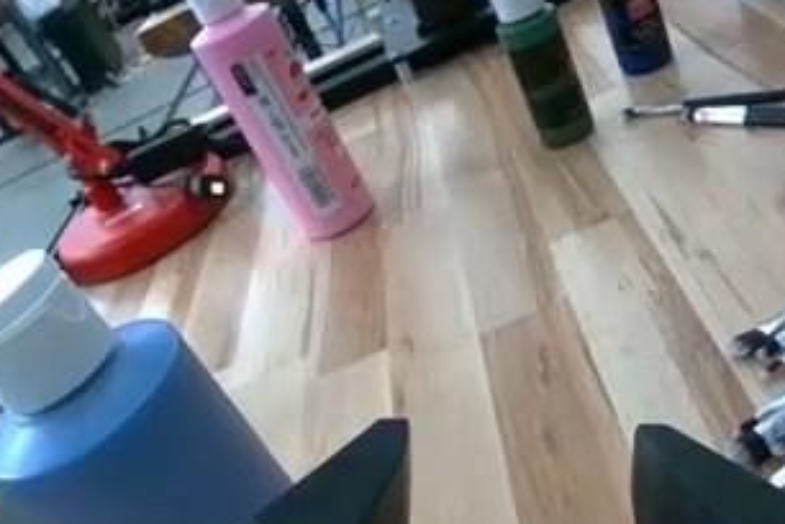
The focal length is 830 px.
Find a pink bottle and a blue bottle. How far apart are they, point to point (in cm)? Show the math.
Pink bottle: at (239, 47), depth ≈ 44.9 cm
Blue bottle: at (126, 450), depth ≈ 16.6 cm
Difference across the image ≈ 18.4 cm
Depth difference = 44.9 - 16.6 = 28.3 cm
Total distance = √(difference across the image² + depth difference²) = √(18.4² + 28.3²) = 33.8 cm
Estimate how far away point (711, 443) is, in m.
0.276
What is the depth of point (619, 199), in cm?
41.8
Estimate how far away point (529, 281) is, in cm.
39.6
